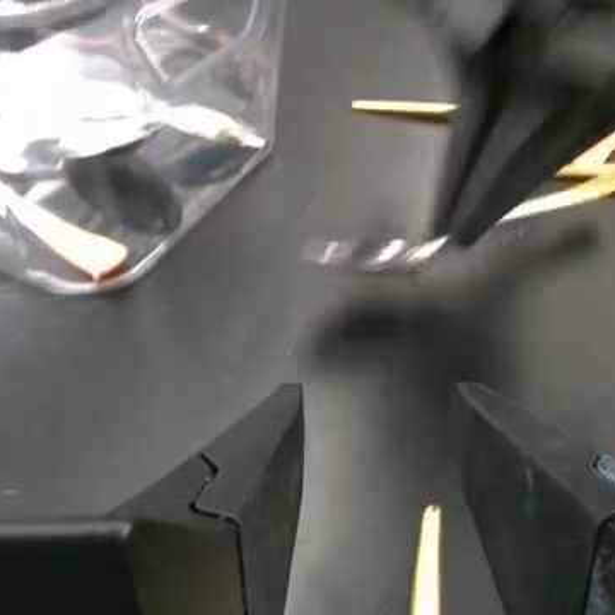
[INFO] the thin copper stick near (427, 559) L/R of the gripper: right
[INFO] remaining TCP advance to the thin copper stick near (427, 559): 21 mm
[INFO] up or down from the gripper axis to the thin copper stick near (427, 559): down
